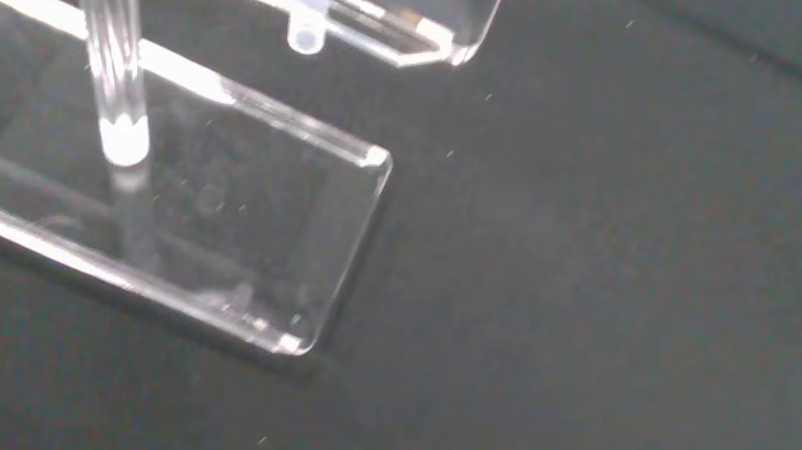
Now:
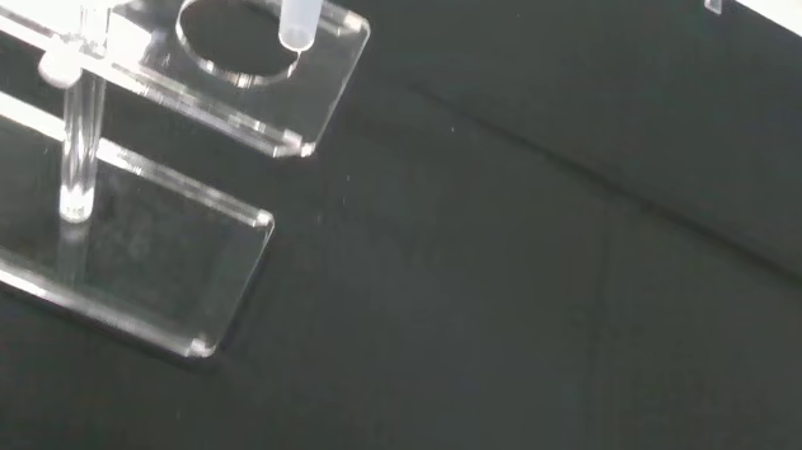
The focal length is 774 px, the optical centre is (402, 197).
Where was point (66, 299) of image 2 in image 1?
[114, 274]
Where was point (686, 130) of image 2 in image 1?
out of view
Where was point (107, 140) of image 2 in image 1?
[169, 51]
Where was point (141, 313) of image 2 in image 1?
[215, 291]
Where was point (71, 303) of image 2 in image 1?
[121, 279]
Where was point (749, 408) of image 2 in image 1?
out of view
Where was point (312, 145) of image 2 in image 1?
[471, 48]
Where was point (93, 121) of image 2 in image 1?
[120, 21]
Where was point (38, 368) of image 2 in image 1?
[77, 370]
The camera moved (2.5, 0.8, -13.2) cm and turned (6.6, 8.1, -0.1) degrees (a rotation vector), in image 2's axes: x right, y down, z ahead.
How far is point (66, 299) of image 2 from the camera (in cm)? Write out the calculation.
Match in image 1: (114, 274)
Lens distortion: small
With the camera's turn undone = (114, 274) rotated by (-6.6, -8.1, 0.1) degrees = (-26, 373)
Parallax in x = -26 − 66 = -92 px
Pixels from centre = -26 − 402 = -428 px
Depth = (focal length × move right − pixels from centre × move ahead) ÷ parallax = (774 × 2.5 − (-428) × (-13.2)) ÷ (-92) = (1935 − 5649.6) ÷ (-92) = -3714.6 ÷ (-92) = 40.4 cm
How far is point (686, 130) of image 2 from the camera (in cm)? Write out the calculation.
Match in image 1: out of view, so can't triangulate
Depth ≈ 67.7 cm
